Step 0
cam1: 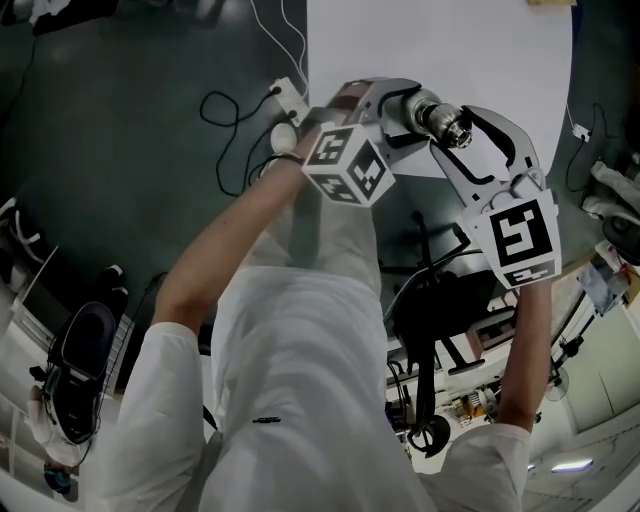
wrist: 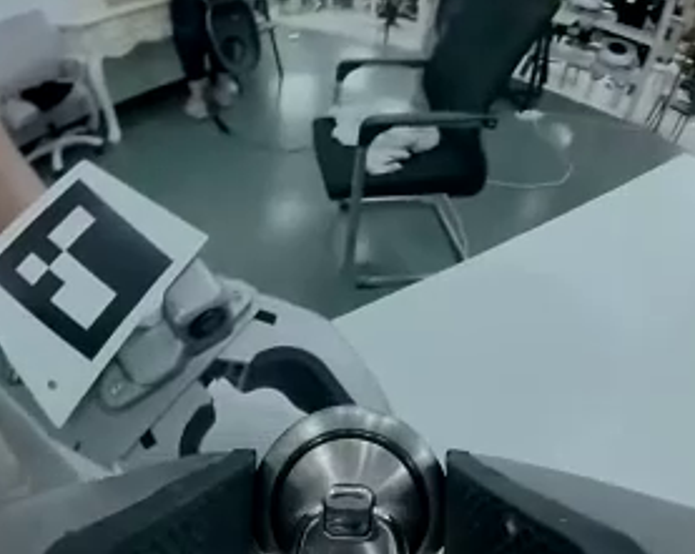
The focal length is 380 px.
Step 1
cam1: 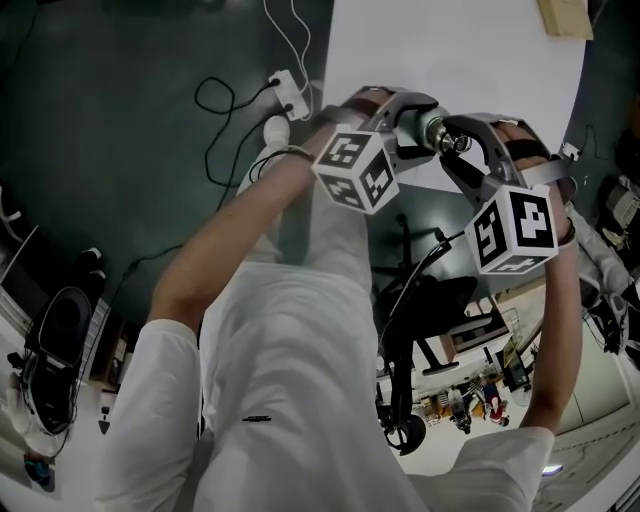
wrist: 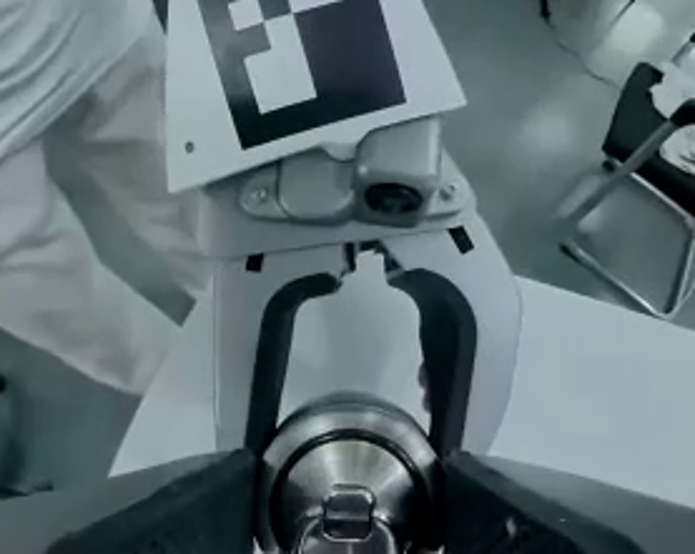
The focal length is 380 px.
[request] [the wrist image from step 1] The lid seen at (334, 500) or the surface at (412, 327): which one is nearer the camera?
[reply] The lid seen at (334, 500) is nearer.
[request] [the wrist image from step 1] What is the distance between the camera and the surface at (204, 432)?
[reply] Its depth is about 8.8 inches.
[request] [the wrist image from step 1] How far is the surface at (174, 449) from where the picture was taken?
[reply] I'd say 8.6 inches.
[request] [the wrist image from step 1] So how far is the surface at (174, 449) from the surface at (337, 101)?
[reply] About 8.9 inches.
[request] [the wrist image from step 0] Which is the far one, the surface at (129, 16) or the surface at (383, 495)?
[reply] The farther one is the surface at (129, 16).
